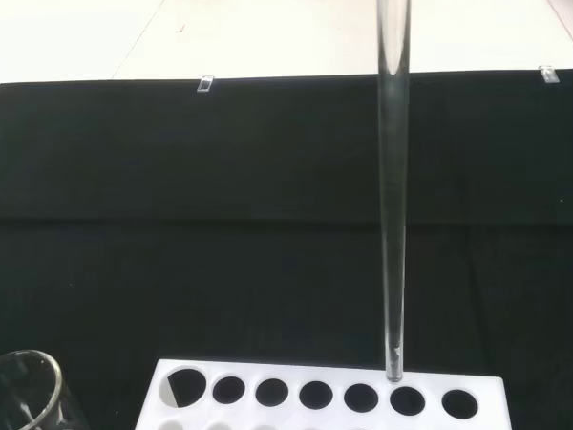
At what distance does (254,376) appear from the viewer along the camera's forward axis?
412 millimetres

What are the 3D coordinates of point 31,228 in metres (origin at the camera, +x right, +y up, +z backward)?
(-0.282, -0.015, -0.651)

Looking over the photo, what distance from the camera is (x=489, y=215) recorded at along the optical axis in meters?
0.622

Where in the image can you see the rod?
[392, 172]

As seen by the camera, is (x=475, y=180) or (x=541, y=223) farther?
(x=475, y=180)

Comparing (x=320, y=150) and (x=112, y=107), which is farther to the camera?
(x=112, y=107)

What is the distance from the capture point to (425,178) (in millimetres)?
677

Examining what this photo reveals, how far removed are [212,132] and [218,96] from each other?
9.6 cm

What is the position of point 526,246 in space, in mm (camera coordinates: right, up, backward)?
(238, -31, -585)

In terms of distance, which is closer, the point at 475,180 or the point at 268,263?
the point at 268,263

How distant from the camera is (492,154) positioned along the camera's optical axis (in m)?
0.704

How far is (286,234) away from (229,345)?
15.0 centimetres

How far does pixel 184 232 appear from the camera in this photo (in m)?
0.630

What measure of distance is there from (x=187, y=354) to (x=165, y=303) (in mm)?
65

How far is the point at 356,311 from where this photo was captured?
0.534 metres

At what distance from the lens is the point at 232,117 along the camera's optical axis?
80.9cm

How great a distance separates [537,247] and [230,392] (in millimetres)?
347

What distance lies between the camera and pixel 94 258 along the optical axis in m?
0.609
